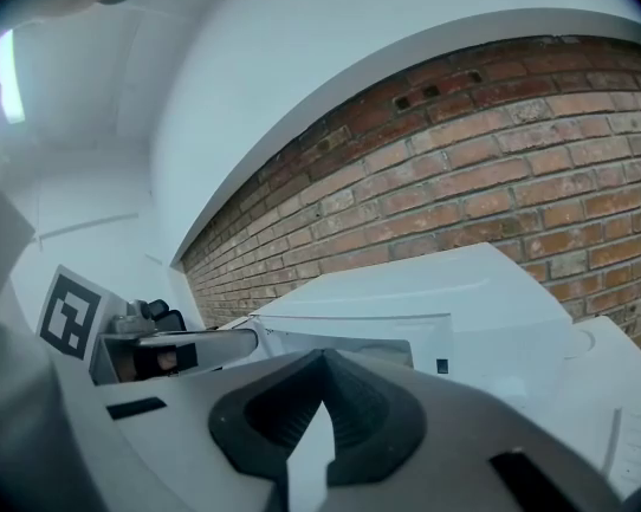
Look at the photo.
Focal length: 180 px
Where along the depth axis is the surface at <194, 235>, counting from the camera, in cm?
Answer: About 113.0 centimeters from the camera.
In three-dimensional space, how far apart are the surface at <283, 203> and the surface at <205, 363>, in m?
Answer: It comes to 0.586 meters.
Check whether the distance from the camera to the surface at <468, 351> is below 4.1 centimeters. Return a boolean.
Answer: false
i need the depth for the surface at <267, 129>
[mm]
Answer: That's 418 millimeters.
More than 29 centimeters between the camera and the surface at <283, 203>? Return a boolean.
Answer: true
